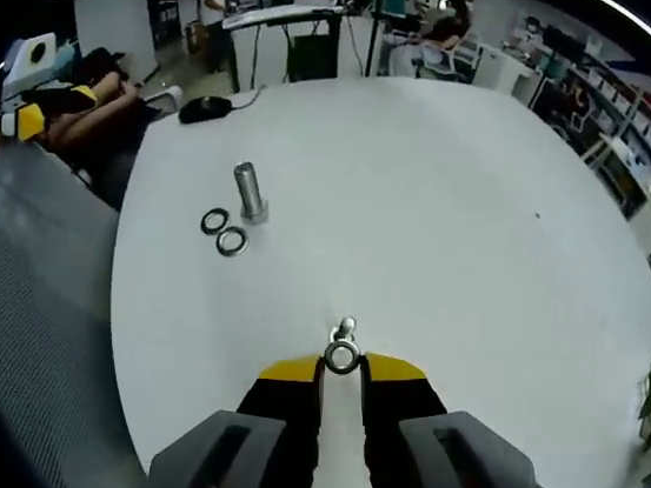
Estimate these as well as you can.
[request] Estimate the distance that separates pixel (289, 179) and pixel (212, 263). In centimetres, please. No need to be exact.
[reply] 14
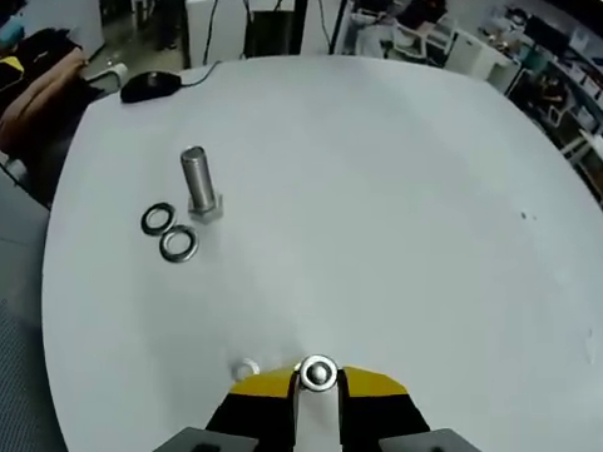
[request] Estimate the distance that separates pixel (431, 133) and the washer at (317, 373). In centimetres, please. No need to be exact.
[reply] 39
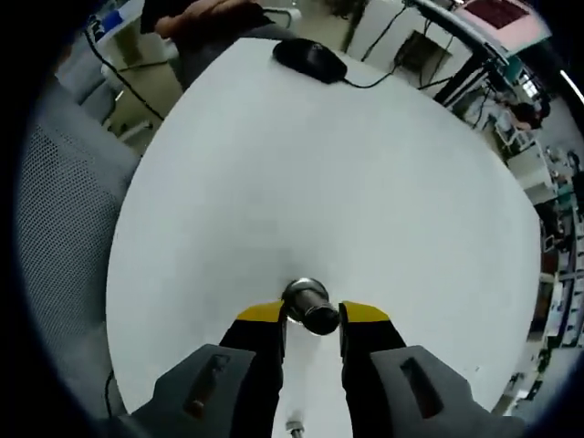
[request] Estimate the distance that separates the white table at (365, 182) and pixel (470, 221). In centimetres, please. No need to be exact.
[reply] 20
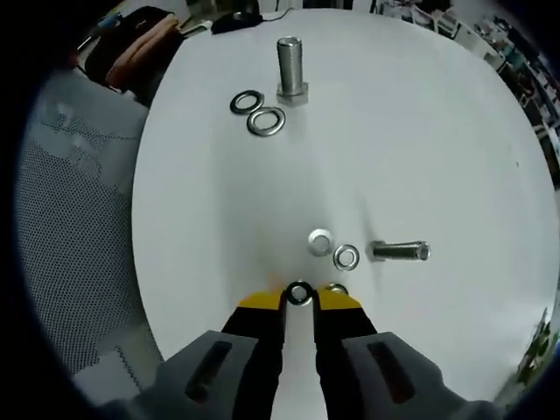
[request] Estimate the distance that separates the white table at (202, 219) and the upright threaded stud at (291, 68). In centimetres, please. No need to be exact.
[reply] 15
